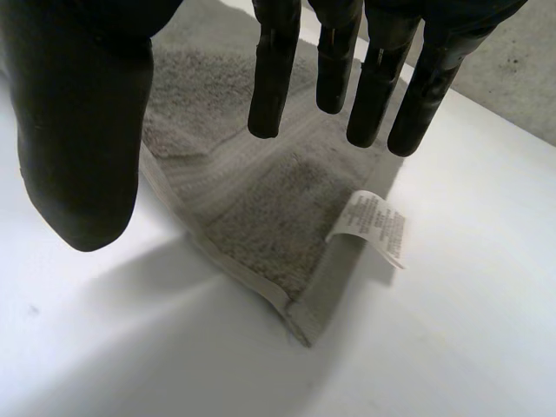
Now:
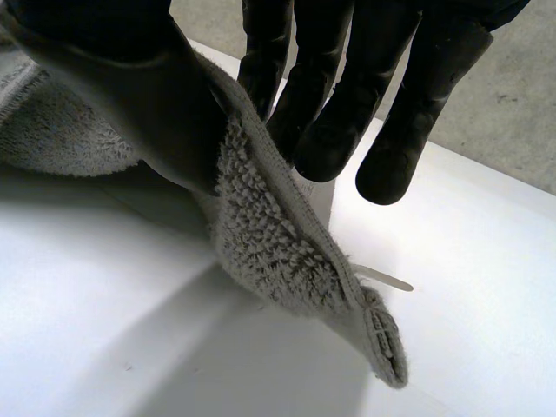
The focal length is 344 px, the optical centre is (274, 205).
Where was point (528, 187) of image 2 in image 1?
out of view
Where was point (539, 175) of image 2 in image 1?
out of view
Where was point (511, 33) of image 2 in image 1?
out of view
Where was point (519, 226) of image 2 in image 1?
out of view
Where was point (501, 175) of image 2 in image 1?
out of view
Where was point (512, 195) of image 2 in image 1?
out of view
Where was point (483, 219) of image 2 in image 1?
out of view
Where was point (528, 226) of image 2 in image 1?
out of view
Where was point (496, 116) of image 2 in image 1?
out of view
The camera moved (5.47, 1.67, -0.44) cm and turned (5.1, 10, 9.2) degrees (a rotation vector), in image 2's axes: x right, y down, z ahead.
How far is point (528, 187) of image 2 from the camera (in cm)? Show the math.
In image 1: out of view, so can't triangulate
Depth by eye ≈ 56.0 cm
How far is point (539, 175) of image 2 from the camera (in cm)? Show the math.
In image 1: out of view, so can't triangulate
Depth by eye ≈ 56.0 cm
